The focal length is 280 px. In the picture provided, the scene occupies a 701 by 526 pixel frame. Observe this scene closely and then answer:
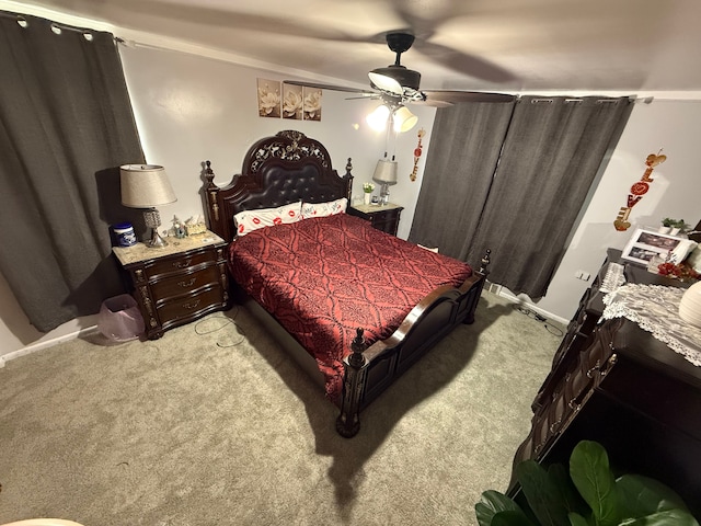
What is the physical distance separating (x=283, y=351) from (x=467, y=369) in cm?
169

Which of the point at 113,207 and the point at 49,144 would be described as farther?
the point at 113,207

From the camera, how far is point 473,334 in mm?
3000

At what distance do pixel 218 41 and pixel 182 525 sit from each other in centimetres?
317

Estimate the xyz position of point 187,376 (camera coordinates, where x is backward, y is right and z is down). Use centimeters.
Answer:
(-224, -131, 91)

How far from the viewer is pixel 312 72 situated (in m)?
3.12

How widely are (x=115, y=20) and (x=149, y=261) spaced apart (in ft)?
5.49

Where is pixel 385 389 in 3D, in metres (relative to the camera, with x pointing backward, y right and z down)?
(-2.18, 0.27, 0.99)

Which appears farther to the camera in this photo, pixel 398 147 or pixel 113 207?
pixel 398 147

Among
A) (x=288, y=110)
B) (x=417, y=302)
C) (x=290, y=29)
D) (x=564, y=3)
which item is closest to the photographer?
(x=564, y=3)

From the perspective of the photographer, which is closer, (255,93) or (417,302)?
(417,302)

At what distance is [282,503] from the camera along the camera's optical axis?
5.14ft

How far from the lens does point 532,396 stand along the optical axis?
2.35 meters

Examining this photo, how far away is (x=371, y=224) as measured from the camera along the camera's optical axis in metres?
4.13

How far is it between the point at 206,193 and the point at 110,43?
1218 mm

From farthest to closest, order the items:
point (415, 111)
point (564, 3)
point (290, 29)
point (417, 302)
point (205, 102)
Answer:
point (415, 111) → point (205, 102) → point (417, 302) → point (290, 29) → point (564, 3)

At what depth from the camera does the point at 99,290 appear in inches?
95.5

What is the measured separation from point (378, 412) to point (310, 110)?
326 cm

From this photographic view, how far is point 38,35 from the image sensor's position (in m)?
1.74

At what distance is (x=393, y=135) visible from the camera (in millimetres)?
4277

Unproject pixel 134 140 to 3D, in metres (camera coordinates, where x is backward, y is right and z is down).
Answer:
(-2.26, -1.75, -0.99)

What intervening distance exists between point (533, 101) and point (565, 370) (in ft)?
9.14

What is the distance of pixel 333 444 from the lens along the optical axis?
1874mm
